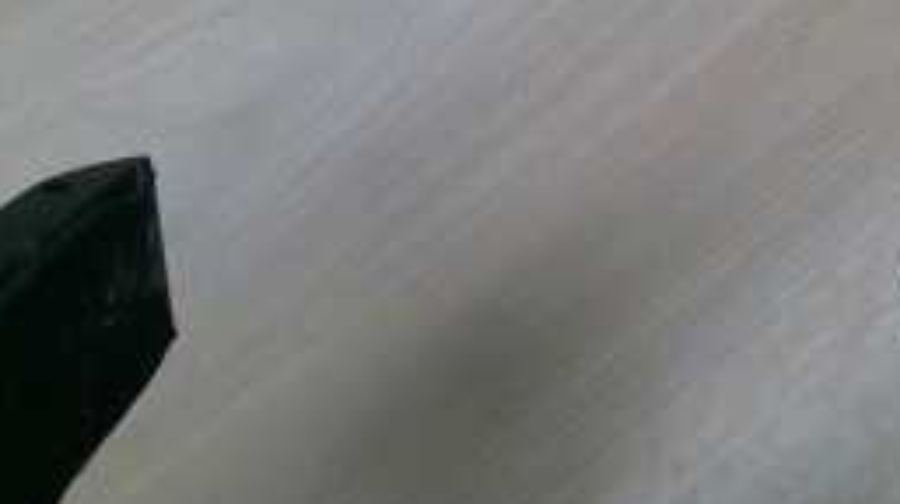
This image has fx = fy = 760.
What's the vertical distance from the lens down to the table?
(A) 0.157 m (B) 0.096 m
A
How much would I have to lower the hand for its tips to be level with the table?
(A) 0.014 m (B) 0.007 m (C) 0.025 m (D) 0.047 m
D
